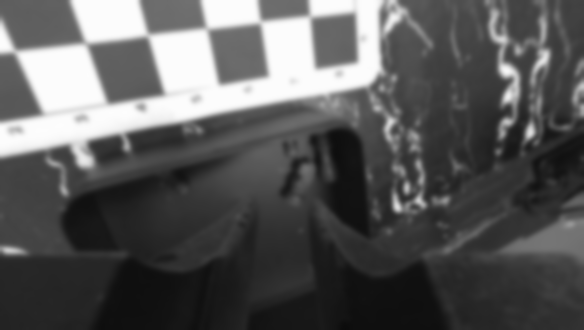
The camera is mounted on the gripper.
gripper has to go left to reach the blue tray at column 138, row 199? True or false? True
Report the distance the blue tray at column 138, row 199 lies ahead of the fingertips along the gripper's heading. 4.0 cm
